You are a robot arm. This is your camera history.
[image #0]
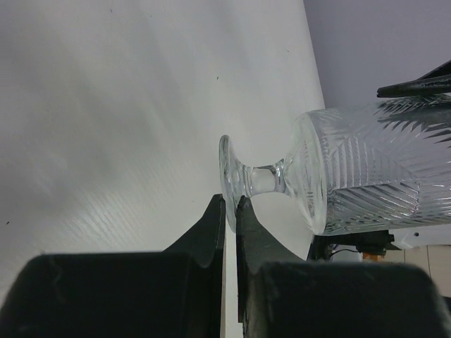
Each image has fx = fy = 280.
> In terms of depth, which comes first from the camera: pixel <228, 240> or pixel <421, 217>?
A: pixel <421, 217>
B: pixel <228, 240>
B
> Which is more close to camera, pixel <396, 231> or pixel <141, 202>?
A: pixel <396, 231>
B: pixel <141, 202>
B
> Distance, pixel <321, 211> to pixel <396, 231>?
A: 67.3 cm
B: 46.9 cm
B
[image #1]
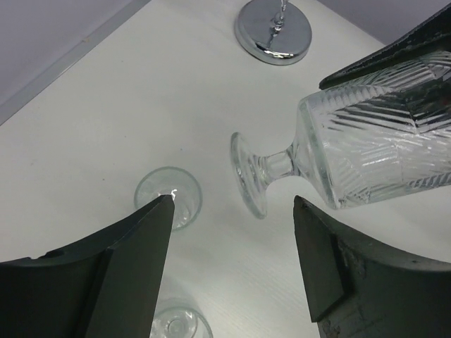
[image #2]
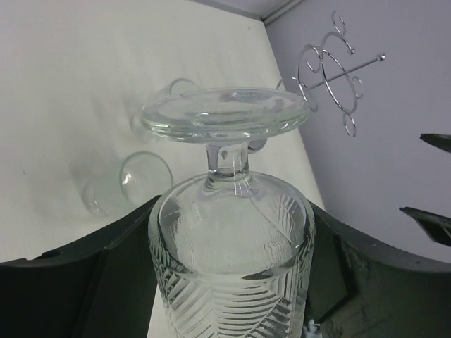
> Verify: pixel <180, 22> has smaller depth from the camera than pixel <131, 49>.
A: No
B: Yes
A
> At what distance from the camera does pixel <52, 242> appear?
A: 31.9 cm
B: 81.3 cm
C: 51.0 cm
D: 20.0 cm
A
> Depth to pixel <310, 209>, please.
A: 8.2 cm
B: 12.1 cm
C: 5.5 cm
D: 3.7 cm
B
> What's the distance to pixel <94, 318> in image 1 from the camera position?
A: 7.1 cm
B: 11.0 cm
A
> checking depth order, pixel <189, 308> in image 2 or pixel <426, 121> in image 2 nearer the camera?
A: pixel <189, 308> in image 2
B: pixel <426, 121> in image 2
A
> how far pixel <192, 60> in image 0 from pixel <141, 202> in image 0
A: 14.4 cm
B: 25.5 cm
A
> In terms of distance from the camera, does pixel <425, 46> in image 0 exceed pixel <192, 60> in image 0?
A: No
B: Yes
B
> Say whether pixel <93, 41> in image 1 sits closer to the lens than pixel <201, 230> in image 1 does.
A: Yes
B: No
B
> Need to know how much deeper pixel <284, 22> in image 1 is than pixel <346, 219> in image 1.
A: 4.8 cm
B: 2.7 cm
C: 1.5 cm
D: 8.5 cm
D
